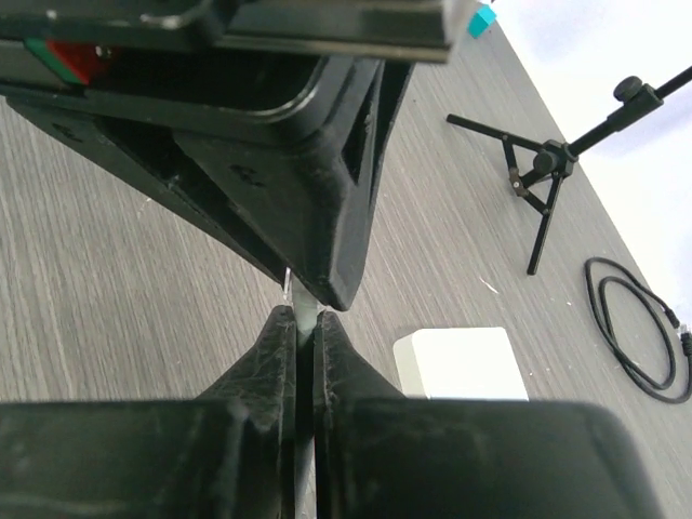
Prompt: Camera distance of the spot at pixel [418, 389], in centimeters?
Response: 31.0

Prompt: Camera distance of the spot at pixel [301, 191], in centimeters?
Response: 6.0

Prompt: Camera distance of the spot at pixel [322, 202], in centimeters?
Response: 6.4

